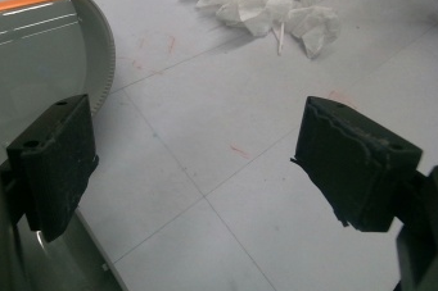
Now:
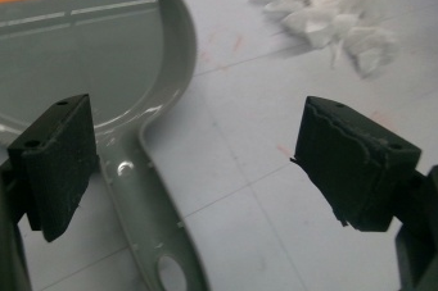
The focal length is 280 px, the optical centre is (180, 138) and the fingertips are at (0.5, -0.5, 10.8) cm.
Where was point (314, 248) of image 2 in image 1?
[290, 257]
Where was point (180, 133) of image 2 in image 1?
[115, 152]
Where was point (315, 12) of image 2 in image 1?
out of view
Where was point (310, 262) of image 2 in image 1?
[288, 275]
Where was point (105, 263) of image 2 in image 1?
out of view
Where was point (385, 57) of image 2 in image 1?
[329, 33]
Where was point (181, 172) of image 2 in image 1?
[121, 197]
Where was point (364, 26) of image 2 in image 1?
[302, 7]
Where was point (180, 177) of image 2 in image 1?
[120, 203]
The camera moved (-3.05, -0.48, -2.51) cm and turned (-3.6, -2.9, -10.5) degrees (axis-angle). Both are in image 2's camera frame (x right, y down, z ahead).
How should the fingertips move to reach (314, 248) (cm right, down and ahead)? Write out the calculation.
Same point in image 1: (290, 257)
Lens distortion: small
Corrected for the turn = (290, 257) rotated by (3.6, 2.9, 10.5) degrees = (281, 258)
Parallax in x = 281 - 314 = -33 px
Pixels from centre = 281 - 180 = 101 px
Depth = (focal length * move right - pixels from centre * move ahead) / parallax = (280 * (-3.05) - 101 * (-2.51)) / (-33) = (-854 - (-253.51)) / (-33) = -600.49 / (-33) = 18.2 cm
Right of the camera = (x - centre x) * depth / focal length = (314 - 180) * 18.2 / 280 = 8.7 cm
Down from the camera = (y - centre y) * depth / focal length = (248 - 138) * 18.2 / 280 = 7.2 cm
From the fingertips = (right, down, depth) - fingertips = (8.7, 7.2, 18.2) - (0.5, -0.5, 10.8) = (8.2, 7.7, 7.4) cm
Between the fingers? no
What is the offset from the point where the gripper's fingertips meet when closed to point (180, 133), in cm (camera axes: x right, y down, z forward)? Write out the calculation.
Same point in image 1: (115, 152)
Lens distortion: small
Corrected for the turn = (115, 152) rotated by (3.6, 2.9, 10.5) degrees = (130, 124)
Parallax in x = 130 - 180 = -50 px
Pixels from centre = 130 - 180 = -50 px
Depth = (focal length * move right - pixels from centre * move ahead) / parallax = (280 * (-3.05) - (-50) * (-2.51)) / (-50) = (-854 - 125.5) / (-50) = -979.5 / (-50) = 19.6 cm
Right of the camera = (x - centre x) * depth / focal length = (180 - 180) * 19.6 / 280 = 0.0 cm
Down from the camera = (y - centre y) * depth / focal length = (133 - 138) * 19.6 / 280 = -0.3 cm
From the fingertips = (right, down, depth) - fingertips = (0.0, -0.3, 19.6) - (0.5, -0.5, 10.8) = (-0.5, 0.2, 8.8) cm
Between the fingers? no
